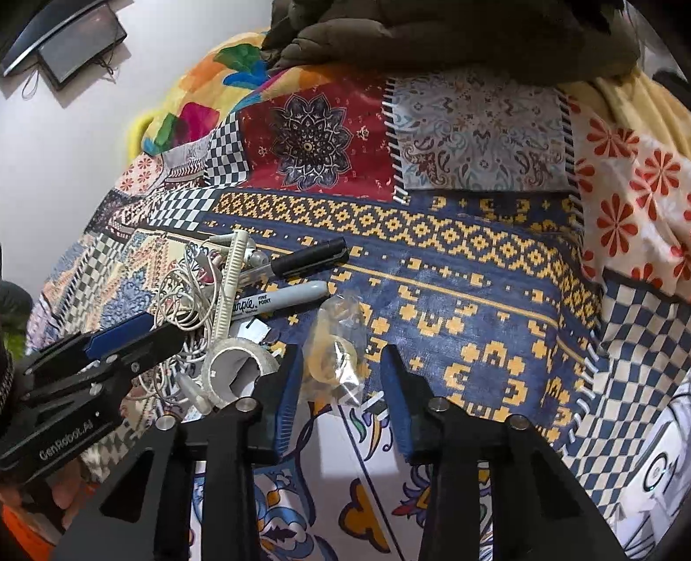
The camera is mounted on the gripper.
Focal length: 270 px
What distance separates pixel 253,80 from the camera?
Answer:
Measured from the camera, pixel 253,80 is 39.3 cm away.
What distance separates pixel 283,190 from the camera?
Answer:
Measured from the camera, pixel 283,190 is 20.9 cm away.
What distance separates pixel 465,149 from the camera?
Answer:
Measured from the camera, pixel 465,149 is 17.9 cm away.
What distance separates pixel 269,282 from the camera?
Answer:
Measured from the camera, pixel 269,282 is 16.7 cm away.
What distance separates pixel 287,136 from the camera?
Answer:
Measured from the camera, pixel 287,136 is 27.0 cm away.
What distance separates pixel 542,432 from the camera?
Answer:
Measured from the camera, pixel 542,432 is 10.8 cm away.
